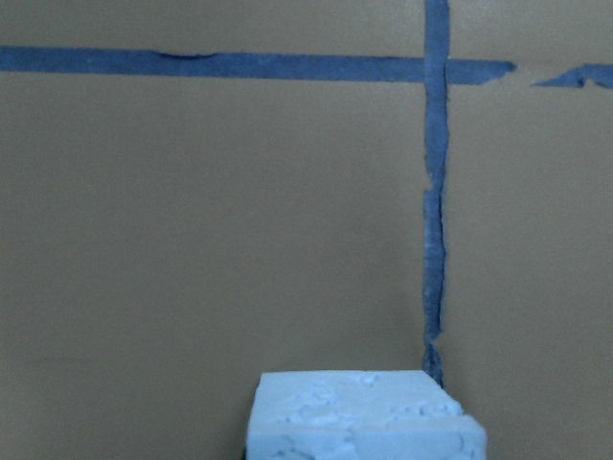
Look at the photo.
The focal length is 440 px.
### How far does the camera sit from the surface at (252, 281)?
16.9 cm from the camera.

### Please give distance of the surface at (68, 360) from the surface at (32, 57).
About 11.6 cm, straight-line.

### how far apart the surface at (491, 368) and the surface at (252, 281)
I'd say 9.8 cm.

### the camera and the surface at (68, 360) more than 30 cm apart? (Y/N)
N

